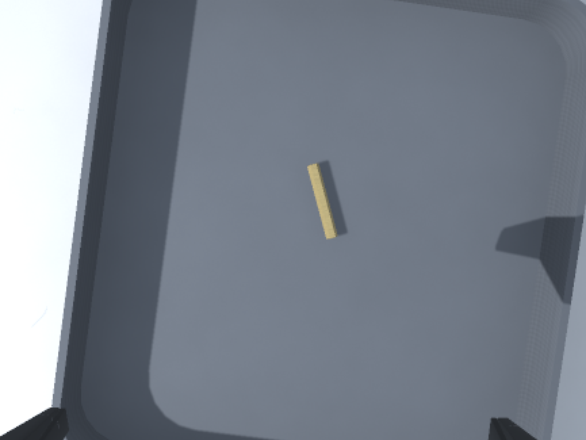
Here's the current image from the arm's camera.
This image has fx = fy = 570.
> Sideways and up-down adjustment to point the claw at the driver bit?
Right 0.013 m, up 0.023 m.
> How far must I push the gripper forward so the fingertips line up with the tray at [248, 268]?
Roughly 0.117 m.
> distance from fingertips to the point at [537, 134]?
Roughly 0.188 m.
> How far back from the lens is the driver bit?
Roughly 0.251 m.
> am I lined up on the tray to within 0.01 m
No.
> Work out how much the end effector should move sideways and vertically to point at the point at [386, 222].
Right 0.041 m, up 0.012 m.
